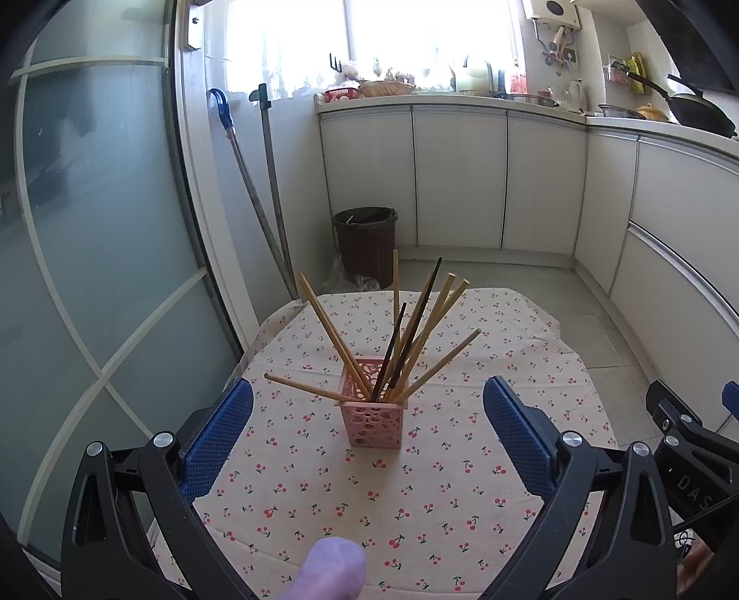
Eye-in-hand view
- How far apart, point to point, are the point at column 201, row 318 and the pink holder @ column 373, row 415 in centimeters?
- 32 centimetres
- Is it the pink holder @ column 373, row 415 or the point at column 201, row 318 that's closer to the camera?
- the pink holder @ column 373, row 415
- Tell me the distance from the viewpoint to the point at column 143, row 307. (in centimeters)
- 29 centimetres
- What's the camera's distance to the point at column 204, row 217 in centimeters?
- 39 centimetres
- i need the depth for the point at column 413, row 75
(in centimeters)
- 129 centimetres
